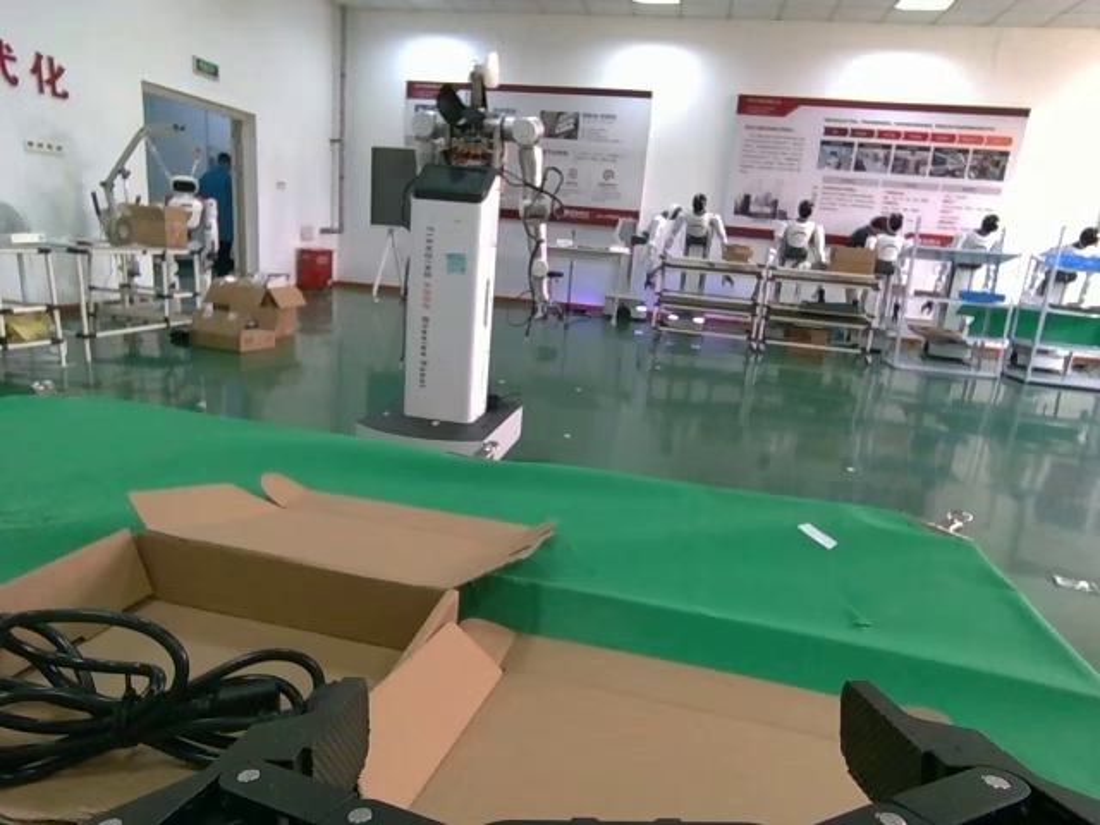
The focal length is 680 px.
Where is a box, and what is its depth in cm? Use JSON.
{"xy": [856, 262], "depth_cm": 563.5}
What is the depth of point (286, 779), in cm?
10.5
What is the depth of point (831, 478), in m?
3.112
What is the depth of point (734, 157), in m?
6.168
